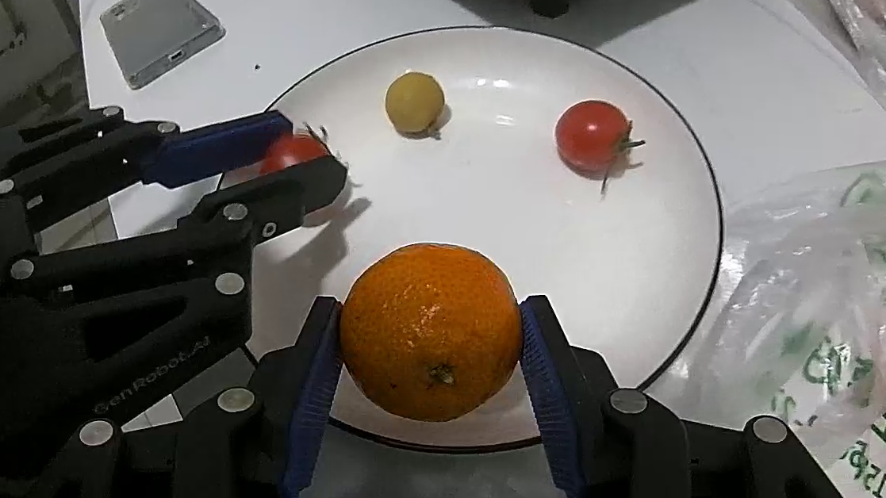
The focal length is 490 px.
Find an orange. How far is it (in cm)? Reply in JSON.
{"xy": [430, 320], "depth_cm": 9.9}
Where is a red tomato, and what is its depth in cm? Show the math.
Location: (593, 135)
Edge pixels: (569, 108), (615, 162)
Span in the image = √((615 - 569)² + (162 - 108)²) = 71 px
Actual span ≈ 2.6 cm
Distance = focal length · actual span / span in the image = 490 · 2.6 / 71 = 17.9 cm
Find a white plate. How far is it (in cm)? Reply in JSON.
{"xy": [624, 263], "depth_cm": 15.9}
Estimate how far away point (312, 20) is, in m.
0.298
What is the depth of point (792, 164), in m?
0.187
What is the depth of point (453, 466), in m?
0.126
